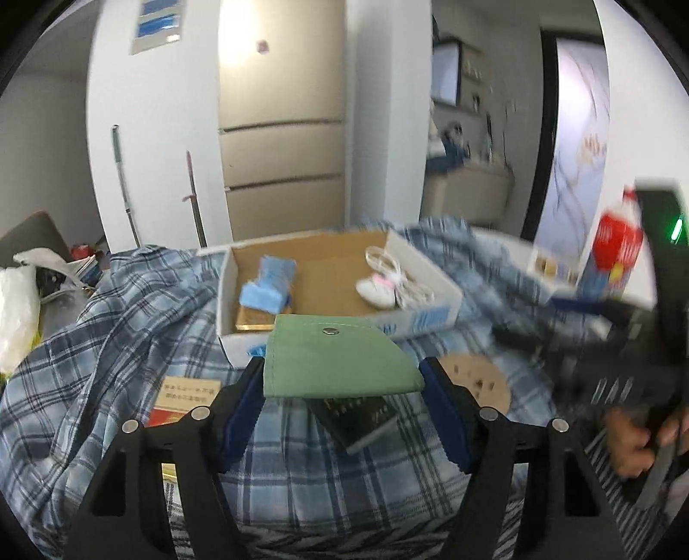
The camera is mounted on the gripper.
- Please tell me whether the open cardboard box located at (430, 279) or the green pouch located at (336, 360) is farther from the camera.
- The open cardboard box
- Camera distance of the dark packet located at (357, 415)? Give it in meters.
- Around 0.167 m
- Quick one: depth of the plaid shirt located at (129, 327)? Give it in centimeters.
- Around 22.2 cm
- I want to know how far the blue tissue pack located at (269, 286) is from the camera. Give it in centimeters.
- Around 24.3 cm
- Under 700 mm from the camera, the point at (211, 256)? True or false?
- True
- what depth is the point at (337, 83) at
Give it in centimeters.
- Around 84.2 cm
